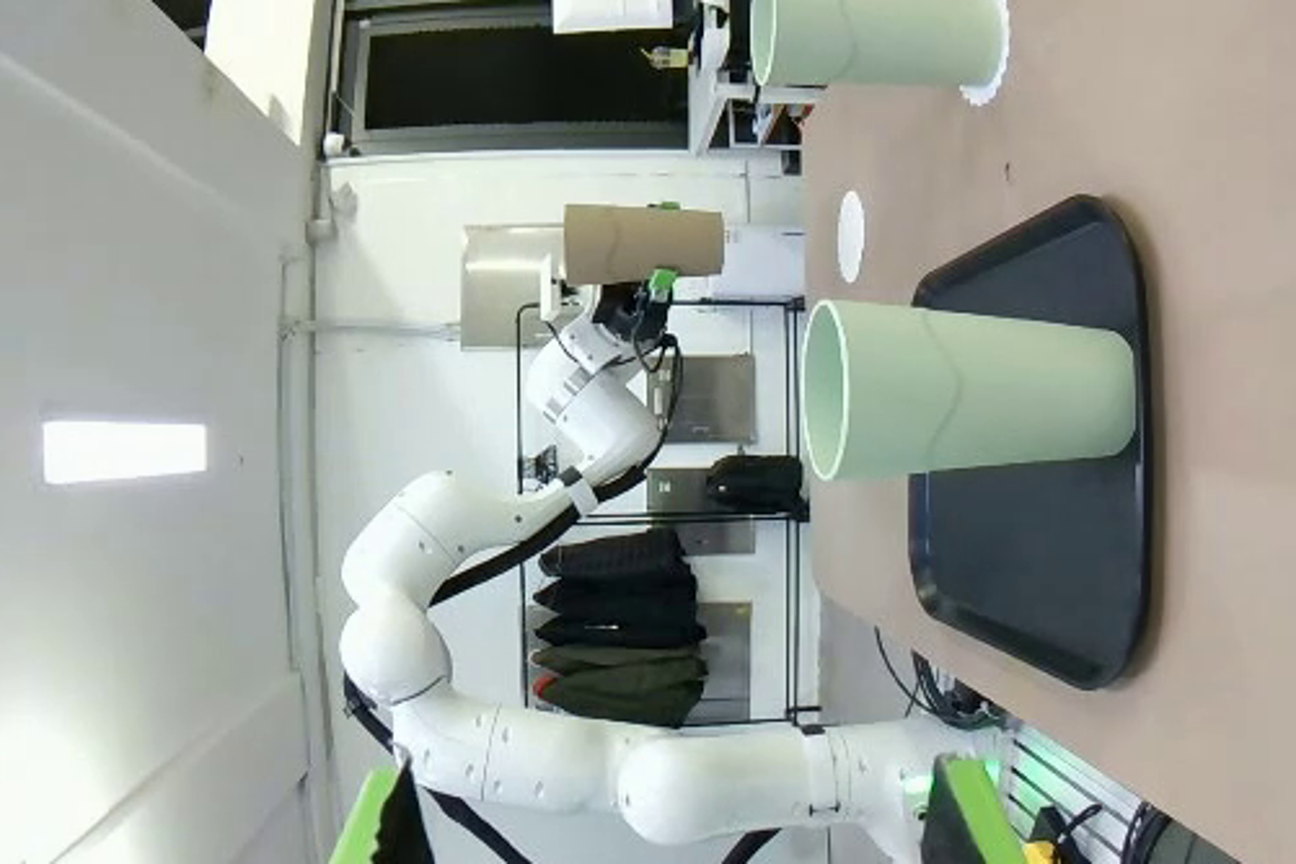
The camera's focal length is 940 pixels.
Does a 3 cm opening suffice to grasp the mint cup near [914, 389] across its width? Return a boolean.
false
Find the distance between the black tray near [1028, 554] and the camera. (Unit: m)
0.552 m or so.
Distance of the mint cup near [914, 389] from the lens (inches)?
The camera is 15.7 in from the mint cup near [914, 389].
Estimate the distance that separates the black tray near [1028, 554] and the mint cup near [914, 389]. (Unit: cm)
About 20.9 cm apart.
